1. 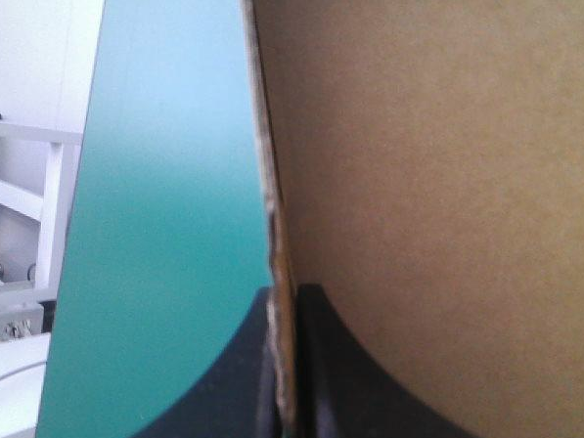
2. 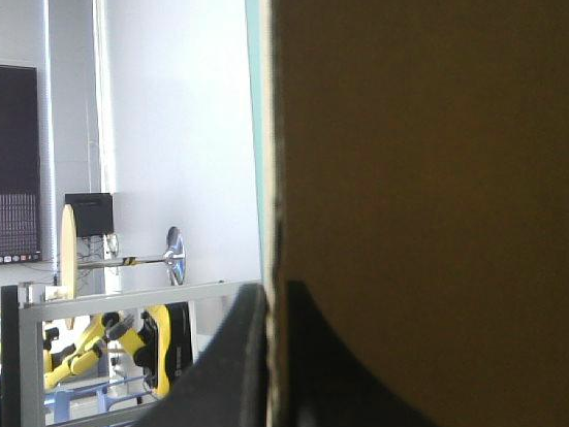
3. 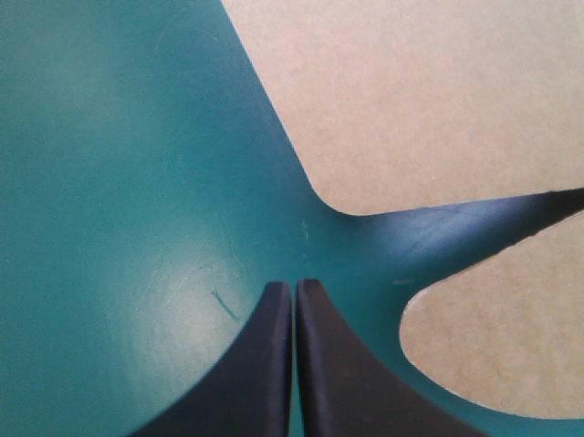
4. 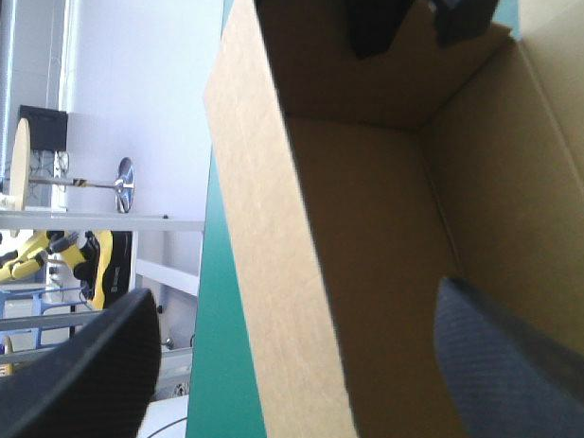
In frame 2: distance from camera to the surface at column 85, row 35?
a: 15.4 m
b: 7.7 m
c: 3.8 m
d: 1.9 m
c
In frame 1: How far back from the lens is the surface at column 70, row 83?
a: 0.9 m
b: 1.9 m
b
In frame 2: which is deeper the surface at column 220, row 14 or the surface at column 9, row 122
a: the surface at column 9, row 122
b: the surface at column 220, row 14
a
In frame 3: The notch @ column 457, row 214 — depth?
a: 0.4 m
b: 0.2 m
b
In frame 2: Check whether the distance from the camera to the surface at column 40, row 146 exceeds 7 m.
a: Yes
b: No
b
